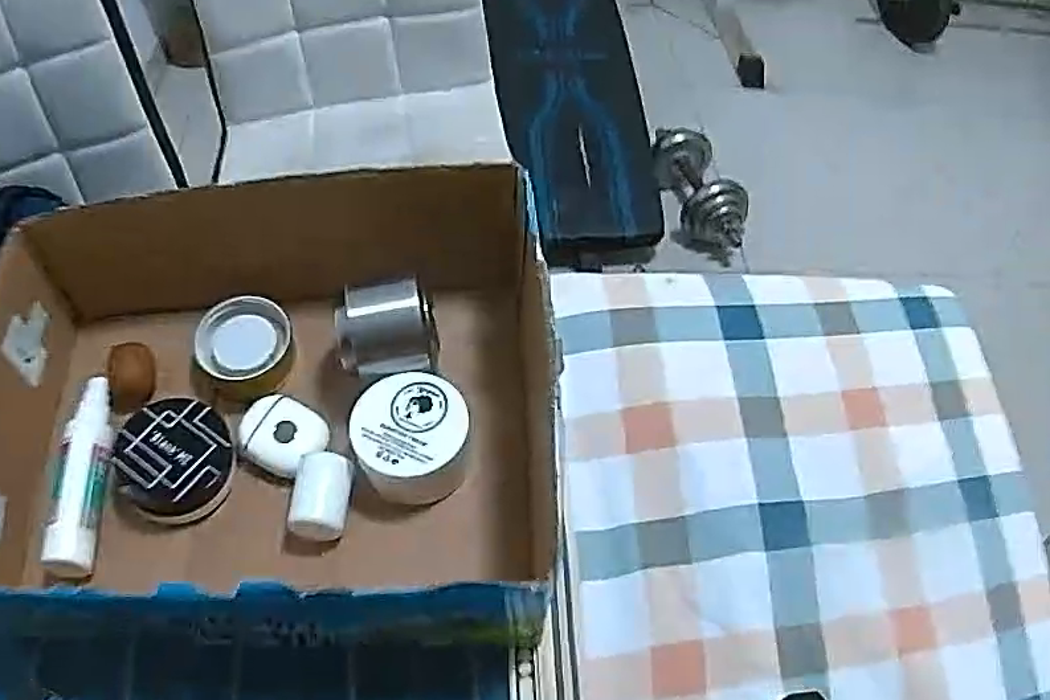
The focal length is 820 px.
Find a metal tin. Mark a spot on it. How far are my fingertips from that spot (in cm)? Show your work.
Where the fingertips would meet: pixel (423, 686), depth ≈ 12.9 cm
Metal tin: pixel (381, 326), depth ≈ 44.1 cm
Forward = object depth - fingertip depth = 44.1 - 12.9 = 31.2 cm
Right of the fingertips ≈ -2.0 cm
Down from the fingertips ≈ -11.0 cm
Total distance = √(forward² + right² + down²) = √(31.2² + (-2.0)² + (-11.0)²) = 33.1 cm
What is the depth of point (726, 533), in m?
0.429
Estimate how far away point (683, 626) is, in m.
0.412
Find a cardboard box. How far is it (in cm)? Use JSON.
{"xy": [88, 278], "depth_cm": 51.1}
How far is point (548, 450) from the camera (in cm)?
36.3
